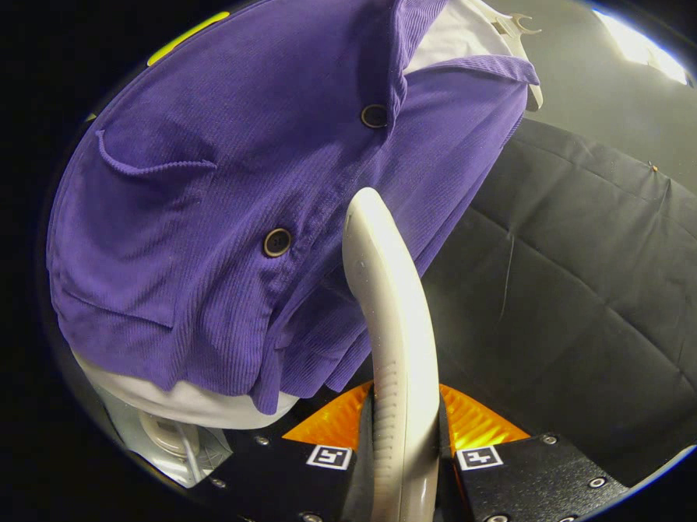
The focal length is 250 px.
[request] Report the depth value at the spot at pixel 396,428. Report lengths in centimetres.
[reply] 8.0
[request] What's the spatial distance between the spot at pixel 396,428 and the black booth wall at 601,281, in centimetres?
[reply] 54.6
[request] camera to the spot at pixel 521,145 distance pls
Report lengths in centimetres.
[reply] 56.5
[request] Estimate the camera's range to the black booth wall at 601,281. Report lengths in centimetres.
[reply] 32.4
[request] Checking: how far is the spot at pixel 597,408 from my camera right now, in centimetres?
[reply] 22.1
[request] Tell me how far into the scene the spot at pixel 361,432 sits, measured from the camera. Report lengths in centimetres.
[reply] 7.8
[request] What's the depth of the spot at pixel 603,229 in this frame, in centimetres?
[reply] 34.8
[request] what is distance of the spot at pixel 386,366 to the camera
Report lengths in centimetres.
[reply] 10.2
